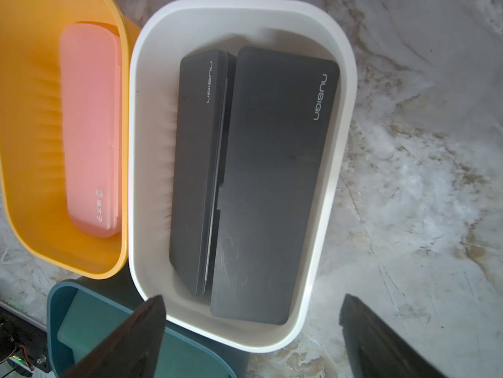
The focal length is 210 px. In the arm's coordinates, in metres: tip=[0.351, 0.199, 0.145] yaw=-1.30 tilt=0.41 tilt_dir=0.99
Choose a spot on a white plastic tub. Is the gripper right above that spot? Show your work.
White plastic tub: at (190, 26)
Going straight down, the gripper lands at: (281, 243)
Offset right in the picture ≈ -0.072 m
Offset up in the picture ≈ 0.151 m
Picture right, in the arm's axes = (cos(yaw), sin(yaw)) = (cos(-1.30), sin(-1.30)) = (0.267, -0.964)
Picture up, in the arm's axes = (-sin(yaw), cos(yaw)) = (0.964, 0.267)
Move = offset right * picture right + offset up * picture up = -0.072 * (0.267, -0.964) + 0.151 * (0.964, 0.267) = (0.126, 0.110) m
Target = tip + move = (0.351, 0.199) + (0.126, 0.110) = (0.477, 0.309) m
Distance to move = sqrt(0.126^2 + 0.110^2) = 0.167 m
Lined up (within 0.02 m)? 0.167 >= 0.02, so no
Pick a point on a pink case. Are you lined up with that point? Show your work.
Pink case: at (89, 49)
Going straight down, the gripper lands at: (281, 243)
Offset right in the picture ≈ -0.204 m
Offset up in the picture ≈ 0.159 m
Picture right, in the arm's axes = (cos(yaw), sin(yaw)) = (cos(-1.30), sin(-1.30)) = (0.267, -0.964)
Picture up, in the arm's axes = (-sin(yaw), cos(yaw)) = (0.964, 0.267)
Move = offset right * picture right + offset up * picture up = -0.204 * (0.267, -0.964) + 0.159 * (0.964, 0.267) = (0.099, 0.239) m
Target = tip + move = (0.351, 0.199) + (0.099, 0.239) = (0.450, 0.438) m
Distance to move = sqrt(0.099^2 + 0.239^2) = 0.259 m
Lined up (within 0.02 m)? 0.259 >= 0.02, so no
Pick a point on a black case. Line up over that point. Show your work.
Black case: at (207, 74)
Going straight down, the gripper lands at: (281, 243)
Offset right in the picture ≈ -0.059 m
Offset up in the picture ≈ 0.118 m
Picture right, in the arm's axes = (cos(yaw), sin(yaw)) = (cos(-1.30), sin(-1.30)) = (0.267, -0.964)
Picture up, in the arm's axes = (-sin(yaw), cos(yaw)) = (0.964, 0.267)
Move = offset right * picture right + offset up * picture up = -0.059 * (0.267, -0.964) + 0.118 * (0.964, 0.267) = (0.098, 0.088) m
Target = tip + move = (0.351, 0.199) + (0.098, 0.088) = (0.449, 0.287) m
Distance to move = sqrt(0.098^2 + 0.088^2) = 0.132 m
Already lined up (within 0.02 m)? 0.132 >= 0.02, so no
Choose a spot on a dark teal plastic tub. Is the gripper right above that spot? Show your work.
Dark teal plastic tub: at (192, 356)
Going straight down, the gripper lands at: (281, 243)
Offset right in the picture ≈ -0.088 m
Offset up in the picture ≈ -0.125 m
Picture right, in the arm's axes = (cos(yaw), sin(yaw)) = (cos(-1.30), sin(-1.30)) = (0.267, -0.964)
Picture up, in the arm's axes = (-sin(yaw), cos(yaw)) = (0.964, 0.267)
Move = offset right * picture right + offset up * picture up = -0.088 * (0.267, -0.964) + (-0.125) * (0.964, 0.267) = (-0.144, 0.051) m
Target = tip + move = (0.351, 0.199) + (-0.144, 0.051) = (0.207, 0.250) m
Distance to move = sqrt((-0.144)^2 + 0.051^2) = 0.153 m
Lined up (within 0.02 m)? 0.153 >= 0.02, so no
